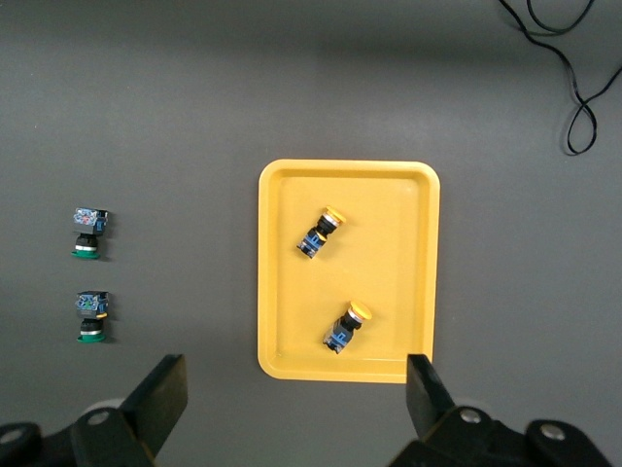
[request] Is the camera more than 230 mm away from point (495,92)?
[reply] yes
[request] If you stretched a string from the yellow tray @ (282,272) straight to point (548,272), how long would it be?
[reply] 416 mm
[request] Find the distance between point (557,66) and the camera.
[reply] 558 mm
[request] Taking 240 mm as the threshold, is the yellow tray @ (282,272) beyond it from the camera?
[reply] yes
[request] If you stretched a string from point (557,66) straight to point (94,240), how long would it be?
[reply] 760 mm
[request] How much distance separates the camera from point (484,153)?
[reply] 572 mm
